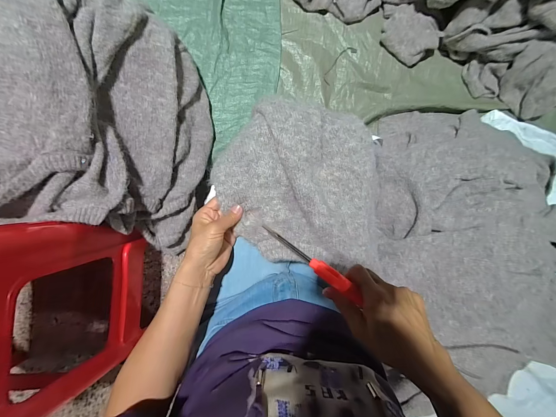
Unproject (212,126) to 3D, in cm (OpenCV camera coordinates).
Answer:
(-19.9, -24.9, 77.0)

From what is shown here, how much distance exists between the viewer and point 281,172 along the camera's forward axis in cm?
40.0

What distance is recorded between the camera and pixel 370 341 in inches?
11.03

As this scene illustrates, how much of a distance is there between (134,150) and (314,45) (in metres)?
0.66

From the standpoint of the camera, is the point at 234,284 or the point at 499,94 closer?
the point at 234,284

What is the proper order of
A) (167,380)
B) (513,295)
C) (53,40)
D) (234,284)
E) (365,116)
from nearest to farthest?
1. (167,380)
2. (234,284)
3. (53,40)
4. (513,295)
5. (365,116)

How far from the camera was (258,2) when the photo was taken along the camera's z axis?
0.82m

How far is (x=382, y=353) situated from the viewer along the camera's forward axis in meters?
0.28

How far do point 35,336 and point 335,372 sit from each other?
0.86 m

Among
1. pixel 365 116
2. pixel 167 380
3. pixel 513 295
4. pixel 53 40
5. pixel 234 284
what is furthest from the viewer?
pixel 365 116

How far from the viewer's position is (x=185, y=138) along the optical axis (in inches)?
27.10

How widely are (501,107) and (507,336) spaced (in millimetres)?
753

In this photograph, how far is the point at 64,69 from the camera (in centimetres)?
48.0

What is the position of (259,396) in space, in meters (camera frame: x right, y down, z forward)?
(-0.017, 0.175, 0.237)

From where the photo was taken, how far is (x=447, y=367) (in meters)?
0.26

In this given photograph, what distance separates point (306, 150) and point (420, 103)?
2.239 feet

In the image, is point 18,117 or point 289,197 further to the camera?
point 18,117

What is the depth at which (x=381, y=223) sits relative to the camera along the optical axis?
67.1 cm

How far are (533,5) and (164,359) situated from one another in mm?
1230

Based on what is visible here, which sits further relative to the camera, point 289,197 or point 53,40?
point 53,40

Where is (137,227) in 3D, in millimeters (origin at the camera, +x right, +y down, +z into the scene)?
(-358, 49, 649)

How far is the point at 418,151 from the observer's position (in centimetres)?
69.5

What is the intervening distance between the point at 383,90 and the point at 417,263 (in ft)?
1.94
